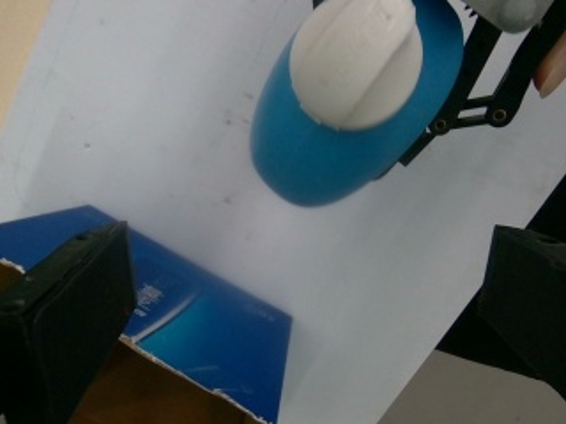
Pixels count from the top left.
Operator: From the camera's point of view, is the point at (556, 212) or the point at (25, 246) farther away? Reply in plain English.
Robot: The farther one is the point at (556, 212).
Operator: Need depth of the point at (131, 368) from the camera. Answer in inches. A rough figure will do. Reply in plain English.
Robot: 14 inches from the camera.
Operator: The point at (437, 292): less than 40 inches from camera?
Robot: yep
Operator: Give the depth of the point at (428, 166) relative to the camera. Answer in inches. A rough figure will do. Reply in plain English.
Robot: Roughly 14 inches.
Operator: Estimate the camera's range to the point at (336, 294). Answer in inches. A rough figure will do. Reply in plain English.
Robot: Approximately 16 inches.
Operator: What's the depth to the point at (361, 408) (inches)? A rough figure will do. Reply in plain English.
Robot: I'd estimate 16 inches.
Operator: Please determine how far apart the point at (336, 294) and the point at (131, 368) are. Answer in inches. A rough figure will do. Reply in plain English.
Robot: Roughly 8 inches in a straight line.
